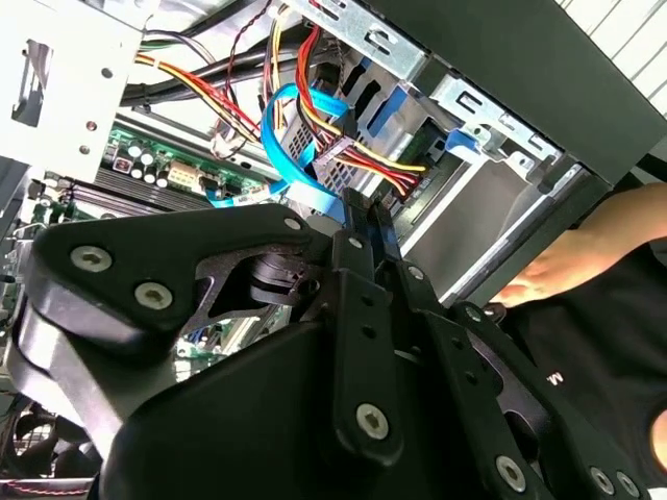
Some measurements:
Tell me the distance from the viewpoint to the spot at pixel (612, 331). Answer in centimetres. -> 61.8 cm
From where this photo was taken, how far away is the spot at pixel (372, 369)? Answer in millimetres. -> 75 mm
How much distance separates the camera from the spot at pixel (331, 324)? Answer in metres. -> 0.086 m
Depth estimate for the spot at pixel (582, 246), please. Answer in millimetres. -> 483 mm
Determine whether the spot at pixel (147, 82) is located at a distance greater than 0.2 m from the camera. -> Yes
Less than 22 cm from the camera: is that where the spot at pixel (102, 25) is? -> Yes
